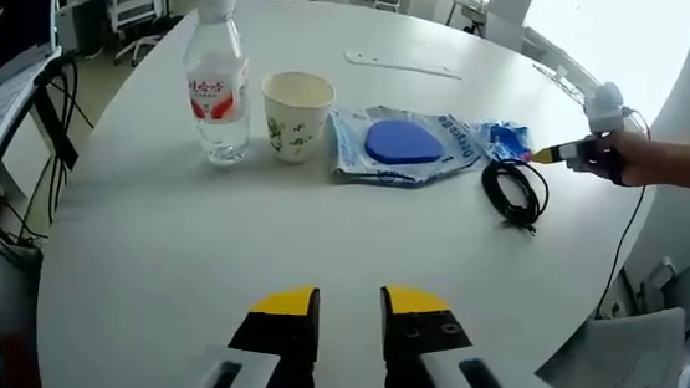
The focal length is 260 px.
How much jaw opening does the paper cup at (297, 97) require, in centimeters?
5.8 centimeters
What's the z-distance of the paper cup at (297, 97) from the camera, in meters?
0.275 meters
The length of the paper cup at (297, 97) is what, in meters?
0.097 meters
